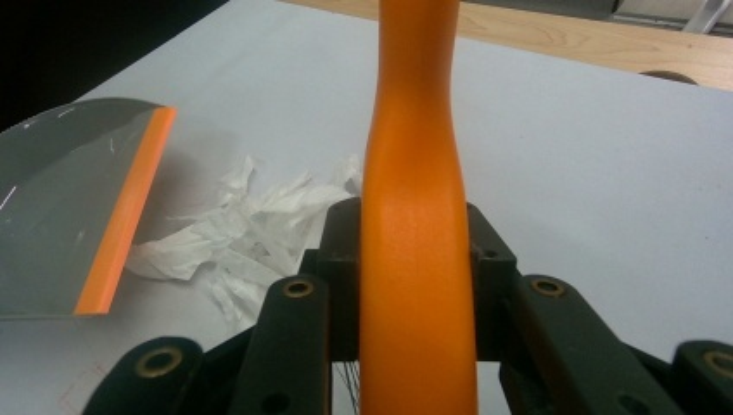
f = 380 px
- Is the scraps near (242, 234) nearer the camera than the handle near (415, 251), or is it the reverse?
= handle
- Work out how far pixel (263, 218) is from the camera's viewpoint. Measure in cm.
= 21.1
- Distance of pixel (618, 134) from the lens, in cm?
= 25.1
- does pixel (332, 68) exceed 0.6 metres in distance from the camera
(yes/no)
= no
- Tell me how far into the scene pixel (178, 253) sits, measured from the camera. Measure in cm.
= 25.1
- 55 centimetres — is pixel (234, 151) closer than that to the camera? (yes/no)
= yes
